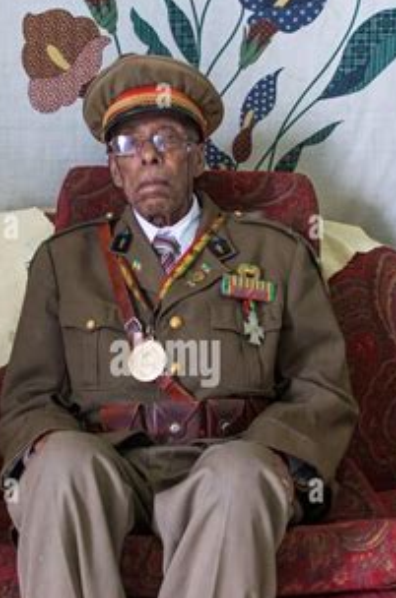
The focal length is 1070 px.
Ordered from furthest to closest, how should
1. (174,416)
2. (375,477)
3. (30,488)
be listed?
(375,477) → (174,416) → (30,488)

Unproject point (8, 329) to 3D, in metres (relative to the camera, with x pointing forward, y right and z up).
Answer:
(2.14, -0.38, -0.06)

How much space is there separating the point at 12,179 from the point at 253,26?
625mm

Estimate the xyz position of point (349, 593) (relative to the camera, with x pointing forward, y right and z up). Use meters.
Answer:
(1.61, 0.23, -0.45)

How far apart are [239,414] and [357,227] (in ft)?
2.38

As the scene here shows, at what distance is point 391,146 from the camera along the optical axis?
8.04ft

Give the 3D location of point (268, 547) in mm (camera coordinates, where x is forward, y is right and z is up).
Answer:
(1483, 100, -349)

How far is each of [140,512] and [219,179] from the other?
0.81m

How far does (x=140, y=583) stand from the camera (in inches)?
61.4

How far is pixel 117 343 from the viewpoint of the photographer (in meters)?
1.88

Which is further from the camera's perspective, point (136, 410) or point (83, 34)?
point (83, 34)

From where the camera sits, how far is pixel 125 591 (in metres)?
1.55

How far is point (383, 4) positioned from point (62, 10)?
0.69m

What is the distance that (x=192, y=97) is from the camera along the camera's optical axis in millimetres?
1987

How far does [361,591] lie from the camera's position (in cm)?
161

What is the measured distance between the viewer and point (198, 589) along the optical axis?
4.78ft

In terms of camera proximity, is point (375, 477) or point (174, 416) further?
point (375, 477)

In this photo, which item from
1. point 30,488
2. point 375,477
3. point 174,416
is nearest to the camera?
point 30,488

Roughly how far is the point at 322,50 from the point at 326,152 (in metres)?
0.22

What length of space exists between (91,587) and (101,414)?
414 mm

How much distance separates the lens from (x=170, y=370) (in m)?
1.86

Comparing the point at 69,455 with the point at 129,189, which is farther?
the point at 129,189

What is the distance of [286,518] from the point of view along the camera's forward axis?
153cm
